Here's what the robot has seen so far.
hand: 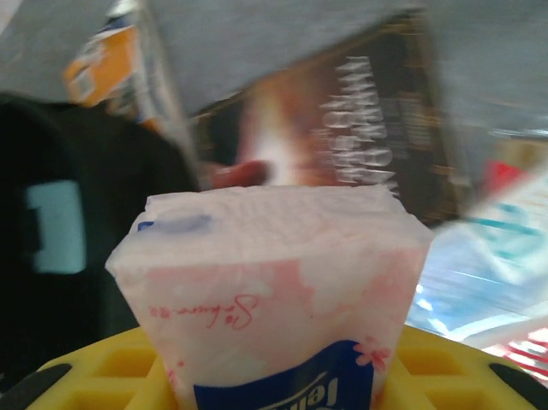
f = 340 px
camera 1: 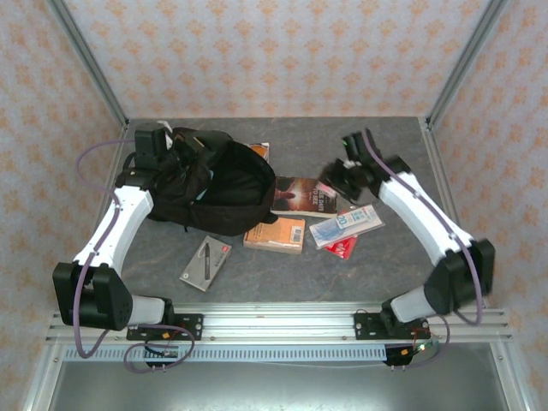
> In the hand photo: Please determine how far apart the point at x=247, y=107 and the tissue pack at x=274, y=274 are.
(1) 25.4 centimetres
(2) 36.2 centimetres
1
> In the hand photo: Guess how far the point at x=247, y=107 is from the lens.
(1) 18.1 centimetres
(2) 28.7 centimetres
2
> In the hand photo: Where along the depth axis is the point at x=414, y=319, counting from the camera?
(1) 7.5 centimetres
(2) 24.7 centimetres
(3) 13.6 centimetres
2
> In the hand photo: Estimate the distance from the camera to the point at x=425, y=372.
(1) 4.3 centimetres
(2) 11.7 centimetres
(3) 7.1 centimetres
3
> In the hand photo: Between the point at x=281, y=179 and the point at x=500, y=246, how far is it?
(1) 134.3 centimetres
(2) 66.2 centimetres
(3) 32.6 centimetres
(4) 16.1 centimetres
4
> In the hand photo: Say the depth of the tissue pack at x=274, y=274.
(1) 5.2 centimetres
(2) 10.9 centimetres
1
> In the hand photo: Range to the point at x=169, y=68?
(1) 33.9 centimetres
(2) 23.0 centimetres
1
